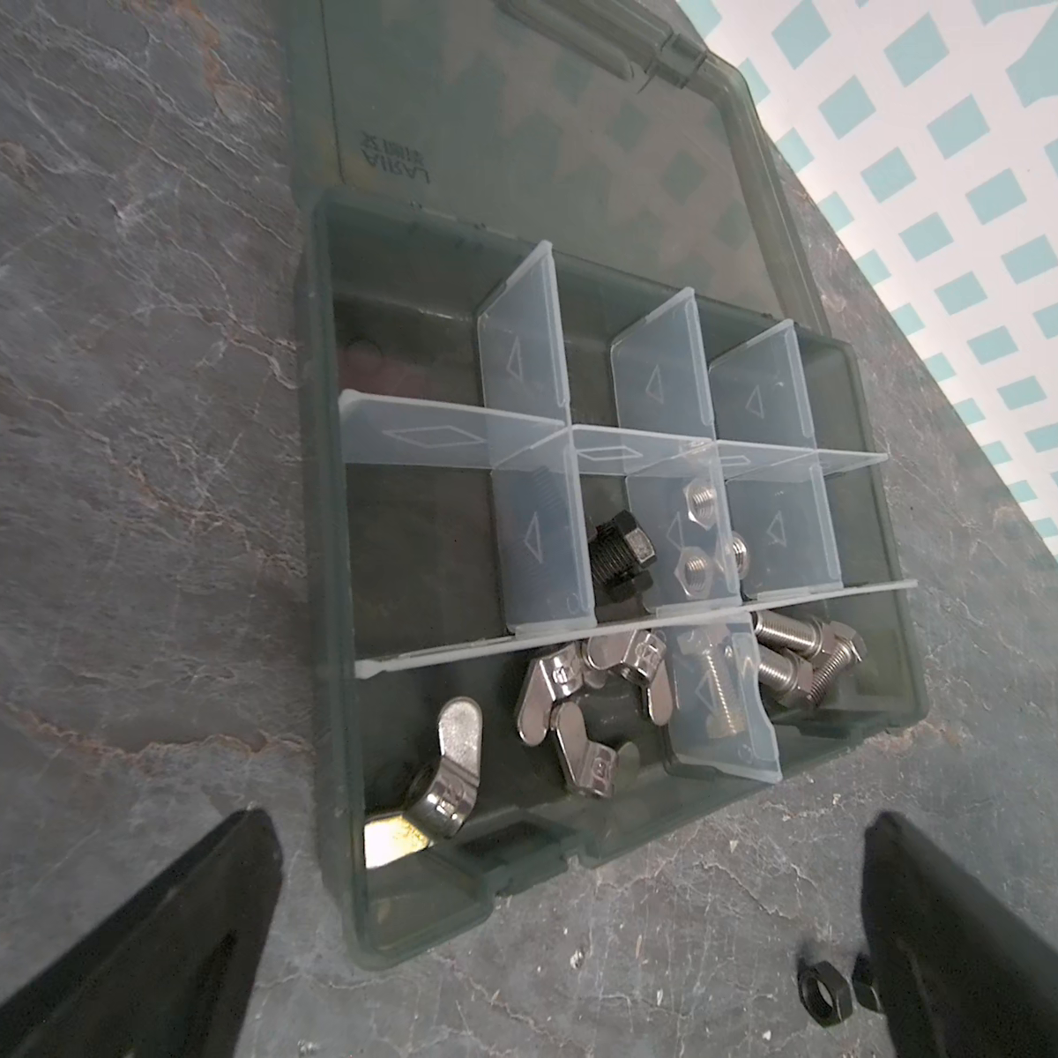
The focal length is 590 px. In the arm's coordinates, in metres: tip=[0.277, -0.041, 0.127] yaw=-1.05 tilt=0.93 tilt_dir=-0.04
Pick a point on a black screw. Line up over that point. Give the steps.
Black screw: at (620, 549)
Going straight down, the gripper lands at: (336, 774)
Error right in the image: about 0.097 m
Error up in the image: about 0.075 m
Image right, in the arm's axes = (cos(yaw), sin(yaw)) = (cos(-1.05), sin(-1.05)) = (0.498, -0.867)
Image up, in the arm's axes = (-sin(yaw), cos(yaw)) = (0.867, 0.498)
Move = error right * image right + error up * image up = 0.097 * (0.498, -0.867) + 0.075 * (0.867, 0.498) = (0.113, -0.047) m
New position = tip + move = (0.277, -0.041) + (0.113, -0.047) = (0.390, -0.088) m
Distance to move = sqrt(0.113^2 + (-0.047)^2) = 0.122 m
Lined up before moving (within 0.02 m)? 0.122 >= 0.02, so no
